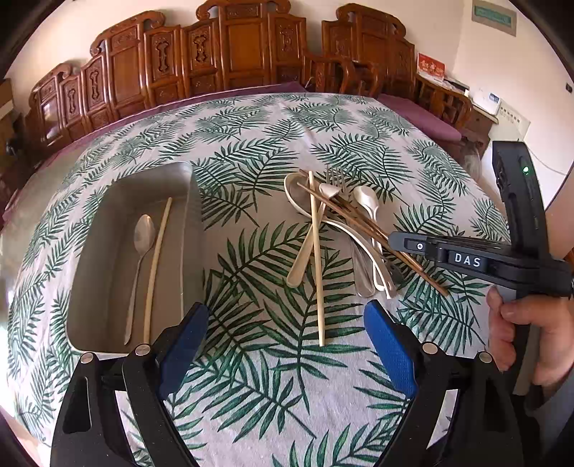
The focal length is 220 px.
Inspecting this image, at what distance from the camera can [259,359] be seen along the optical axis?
0.516 ft

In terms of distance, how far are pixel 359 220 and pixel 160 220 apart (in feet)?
0.764

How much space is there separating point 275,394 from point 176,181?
250 mm

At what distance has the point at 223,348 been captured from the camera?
0.526 ft

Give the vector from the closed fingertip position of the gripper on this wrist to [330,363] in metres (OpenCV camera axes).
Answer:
(0.036, 0.060, 0.025)

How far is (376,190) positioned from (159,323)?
0.998 ft

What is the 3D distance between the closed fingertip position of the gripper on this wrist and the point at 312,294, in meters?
0.067

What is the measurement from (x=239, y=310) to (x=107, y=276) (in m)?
0.157

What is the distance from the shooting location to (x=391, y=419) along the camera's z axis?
0.400ft

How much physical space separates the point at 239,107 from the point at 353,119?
28.3cm

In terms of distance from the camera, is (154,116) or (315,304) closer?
(315,304)

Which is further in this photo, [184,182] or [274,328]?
[184,182]

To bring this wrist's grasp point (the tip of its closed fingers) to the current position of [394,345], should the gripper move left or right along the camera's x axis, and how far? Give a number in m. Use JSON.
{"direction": "right", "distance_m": 0.047}

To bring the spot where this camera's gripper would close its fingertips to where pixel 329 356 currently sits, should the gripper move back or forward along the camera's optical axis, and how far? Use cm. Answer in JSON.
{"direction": "forward", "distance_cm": 2.9}

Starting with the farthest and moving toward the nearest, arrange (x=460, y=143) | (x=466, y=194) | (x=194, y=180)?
(x=460, y=143)
(x=466, y=194)
(x=194, y=180)

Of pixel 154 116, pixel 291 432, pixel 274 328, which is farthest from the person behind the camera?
pixel 154 116

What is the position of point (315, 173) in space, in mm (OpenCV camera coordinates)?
(40, -100, 299)

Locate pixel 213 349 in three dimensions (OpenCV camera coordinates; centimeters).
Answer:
(-6.0, 8.6, 15.9)

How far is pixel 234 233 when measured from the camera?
23.2 centimetres

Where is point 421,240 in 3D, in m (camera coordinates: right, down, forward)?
(0.122, -0.004, 0.173)

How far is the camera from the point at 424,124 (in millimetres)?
773

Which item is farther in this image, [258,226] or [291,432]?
[258,226]

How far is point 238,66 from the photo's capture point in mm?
896

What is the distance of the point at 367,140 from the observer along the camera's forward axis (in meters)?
0.380

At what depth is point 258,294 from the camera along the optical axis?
0.627 feet

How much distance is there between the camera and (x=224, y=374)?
14.7cm

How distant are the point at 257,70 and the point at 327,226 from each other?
46.61 inches
